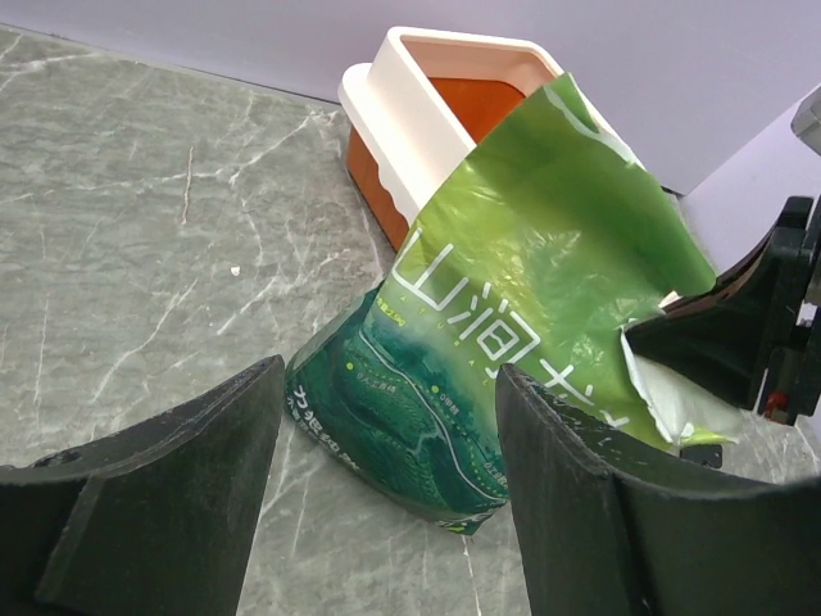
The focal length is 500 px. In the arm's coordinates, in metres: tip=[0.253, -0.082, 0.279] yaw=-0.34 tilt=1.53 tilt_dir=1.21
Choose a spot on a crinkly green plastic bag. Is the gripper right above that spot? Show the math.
Crinkly green plastic bag: at (398, 377)
Where the gripper would land: (244, 546)
Gap right in the image ≈ 0.052 m
Gap up in the image ≈ 0.070 m
Image right, in the arm's axes = (cos(yaw), sin(yaw)) = (cos(-0.34), sin(-0.34)) = (0.943, -0.333)
Image up, in the arm's axes = (-sin(yaw), cos(yaw)) = (0.333, 0.943)
Move = gap right * image right + gap up * image up = 0.052 * (0.943, -0.333) + 0.070 * (0.333, 0.943) = (0.072, 0.049) m
Target = tip + move = (0.253, -0.082) + (0.072, 0.049) = (0.325, -0.033) m
Distance to move = sqrt(0.072^2 + 0.049^2) = 0.087 m
Lined up (within 0.02 m)? 0.087 >= 0.02, so no
